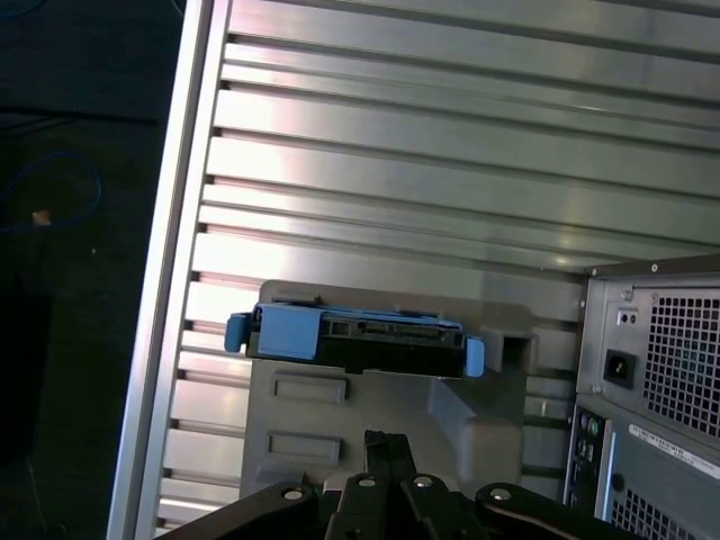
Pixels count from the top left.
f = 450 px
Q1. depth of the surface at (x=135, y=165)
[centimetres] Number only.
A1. 120.1

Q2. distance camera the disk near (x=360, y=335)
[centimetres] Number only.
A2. 20.4

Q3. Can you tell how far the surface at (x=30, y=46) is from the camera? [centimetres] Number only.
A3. 120.3

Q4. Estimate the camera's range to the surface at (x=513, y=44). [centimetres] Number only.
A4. 36.5

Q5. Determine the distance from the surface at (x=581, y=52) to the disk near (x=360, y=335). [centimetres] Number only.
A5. 32.3

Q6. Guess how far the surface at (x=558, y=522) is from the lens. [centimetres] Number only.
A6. 9.2

